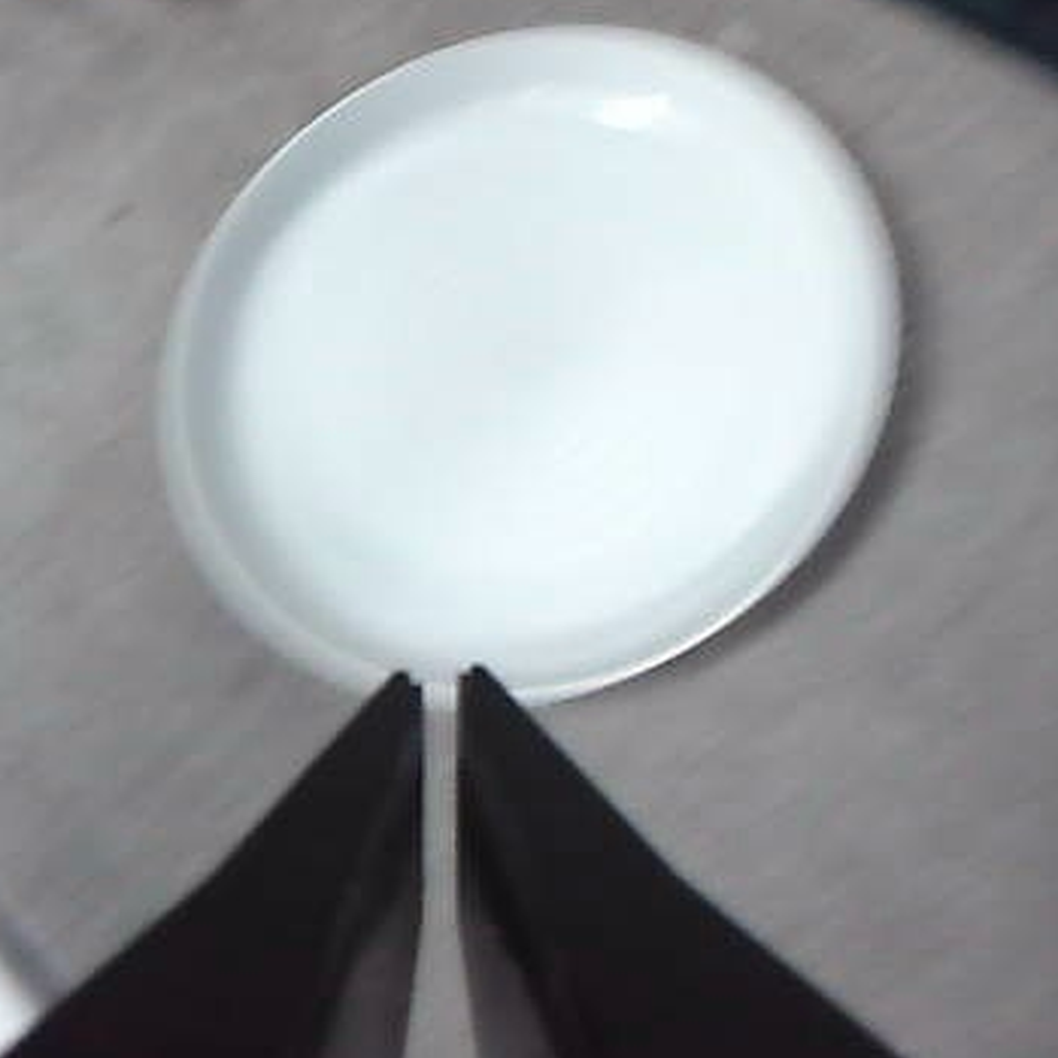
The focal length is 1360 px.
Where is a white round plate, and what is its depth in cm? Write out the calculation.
Position in the image: (525, 389)
Edge pixels: (165, 363), (892, 363)
Apparent size = 892 − 165 = 727 px
Real size ≈ 18.7 cm
Depth = focal length × real size ÷ apparent size = 1360 × 18.7 ÷ 727 = 35.0 cm
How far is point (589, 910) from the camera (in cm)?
8.1
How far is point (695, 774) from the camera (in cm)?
31.3
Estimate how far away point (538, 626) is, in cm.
33.2
